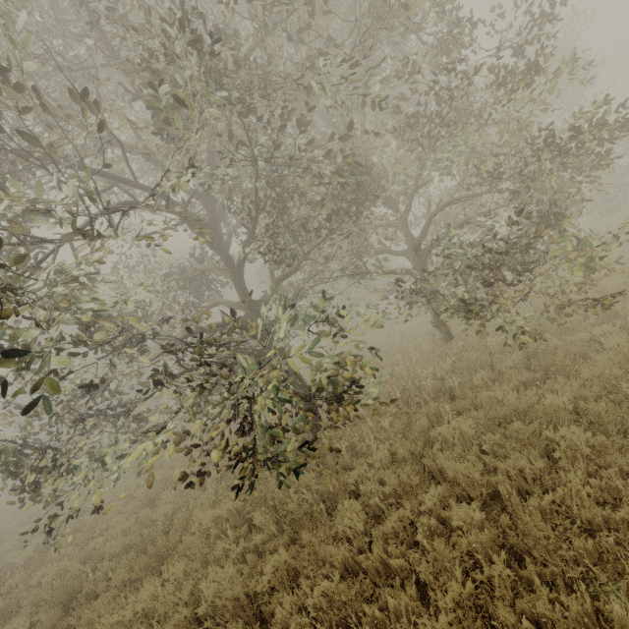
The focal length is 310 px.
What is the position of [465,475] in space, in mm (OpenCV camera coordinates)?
(2410, 2567, 5023)

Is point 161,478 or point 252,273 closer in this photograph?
point 161,478

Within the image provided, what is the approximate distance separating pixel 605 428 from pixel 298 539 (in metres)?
5.16

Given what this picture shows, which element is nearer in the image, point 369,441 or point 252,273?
point 369,441

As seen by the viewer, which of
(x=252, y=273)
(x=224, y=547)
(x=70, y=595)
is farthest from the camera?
(x=252, y=273)

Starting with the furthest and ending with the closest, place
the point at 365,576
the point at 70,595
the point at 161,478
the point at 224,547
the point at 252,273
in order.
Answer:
the point at 252,273 → the point at 161,478 → the point at 70,595 → the point at 224,547 → the point at 365,576

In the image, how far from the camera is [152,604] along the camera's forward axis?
5.01 m

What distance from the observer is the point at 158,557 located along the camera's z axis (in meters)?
6.51

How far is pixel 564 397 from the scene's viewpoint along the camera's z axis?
5348mm

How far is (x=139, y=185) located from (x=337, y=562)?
809 centimetres

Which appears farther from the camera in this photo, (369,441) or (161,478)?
(161,478)

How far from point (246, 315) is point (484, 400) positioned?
253 inches

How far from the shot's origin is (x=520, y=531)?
3775 millimetres

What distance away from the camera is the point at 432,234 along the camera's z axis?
1519 centimetres

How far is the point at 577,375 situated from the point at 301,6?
8.57m

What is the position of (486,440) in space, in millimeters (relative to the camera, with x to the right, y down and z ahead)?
(3089, 2274, 5664)

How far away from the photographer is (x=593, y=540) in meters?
3.48

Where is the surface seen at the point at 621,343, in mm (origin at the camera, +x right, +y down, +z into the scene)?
(6004, 567, 6148)

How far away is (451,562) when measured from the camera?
372 cm

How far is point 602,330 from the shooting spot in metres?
7.49

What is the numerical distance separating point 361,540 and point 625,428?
425cm

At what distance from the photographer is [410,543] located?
454 cm
